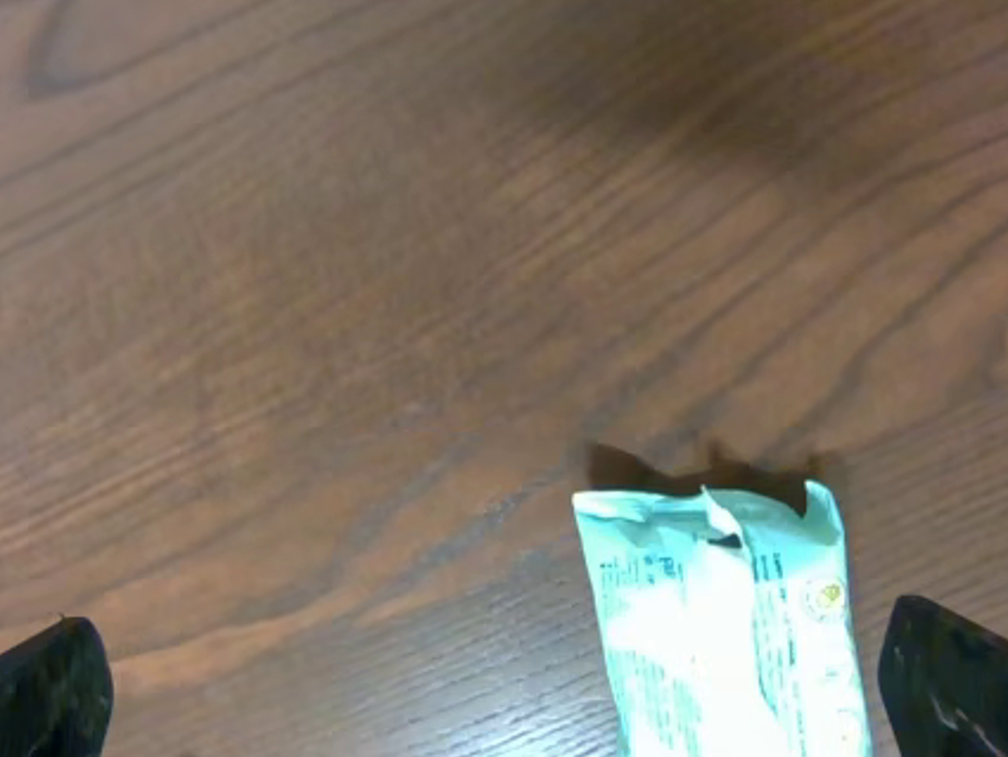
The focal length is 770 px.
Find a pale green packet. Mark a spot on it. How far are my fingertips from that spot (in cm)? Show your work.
Where the fingertips would meet: at (475, 678), depth: about 9.5 cm
Pale green packet: at (717, 573), depth: about 22.0 cm
Ahead = object depth - fingertip depth = 22.0 - 9.5 = 12.5 cm
Right of the fingertips: about 6.9 cm
Down from the fingertips: about 1.6 cm
Straight-line distance = sqrt(ahead^2 + right^2 + down^2) = sqrt(12.5^2 + 6.9^2 + 1.6^2) = 14.4 cm
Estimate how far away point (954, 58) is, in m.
0.230
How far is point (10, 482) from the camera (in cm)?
31.7
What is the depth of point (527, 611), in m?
0.259
